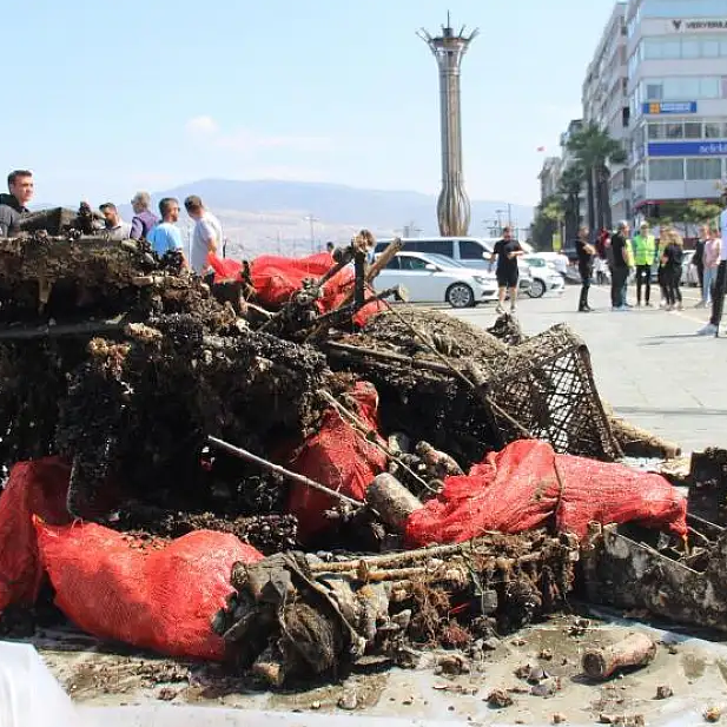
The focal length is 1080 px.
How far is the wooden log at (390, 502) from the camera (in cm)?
473.8
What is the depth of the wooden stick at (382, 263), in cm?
610.5
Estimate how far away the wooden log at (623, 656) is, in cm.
363.1
